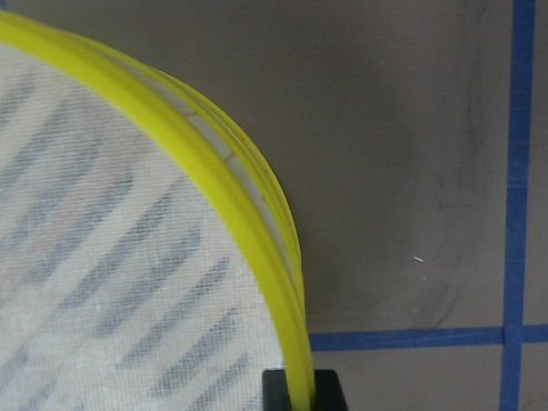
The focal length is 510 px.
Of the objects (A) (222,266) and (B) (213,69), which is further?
(B) (213,69)

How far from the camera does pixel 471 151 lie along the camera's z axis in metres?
0.24

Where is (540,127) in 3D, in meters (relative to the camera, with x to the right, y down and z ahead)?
(0.125, -0.037, 0.243)

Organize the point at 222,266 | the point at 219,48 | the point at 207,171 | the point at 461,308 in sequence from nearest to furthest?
1. the point at 207,171
2. the point at 222,266
3. the point at 219,48
4. the point at 461,308

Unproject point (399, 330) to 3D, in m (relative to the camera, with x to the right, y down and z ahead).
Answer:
(0.064, 0.064, 0.262)

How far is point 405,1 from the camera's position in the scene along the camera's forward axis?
23.3 centimetres

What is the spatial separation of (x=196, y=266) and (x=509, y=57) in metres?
0.17

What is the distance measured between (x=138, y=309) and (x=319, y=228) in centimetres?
11.1

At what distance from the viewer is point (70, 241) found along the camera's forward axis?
0.539 ft

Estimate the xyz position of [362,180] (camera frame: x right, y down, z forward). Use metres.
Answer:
(0.043, -0.012, 0.248)

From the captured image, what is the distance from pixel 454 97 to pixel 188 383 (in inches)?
6.79

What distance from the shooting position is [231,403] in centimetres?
16.3

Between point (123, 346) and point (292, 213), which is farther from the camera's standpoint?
point (292, 213)

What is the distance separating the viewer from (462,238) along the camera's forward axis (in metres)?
0.25

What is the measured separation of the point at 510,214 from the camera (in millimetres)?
250

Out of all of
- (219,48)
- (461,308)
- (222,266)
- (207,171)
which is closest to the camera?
(207,171)

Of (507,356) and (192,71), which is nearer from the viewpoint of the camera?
(192,71)

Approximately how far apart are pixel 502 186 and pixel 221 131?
0.17 meters

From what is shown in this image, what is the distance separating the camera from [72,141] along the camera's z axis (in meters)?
0.15

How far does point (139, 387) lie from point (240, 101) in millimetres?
135

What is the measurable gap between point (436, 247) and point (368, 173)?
0.164ft

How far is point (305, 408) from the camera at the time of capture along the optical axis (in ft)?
0.46

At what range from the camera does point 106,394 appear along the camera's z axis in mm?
169
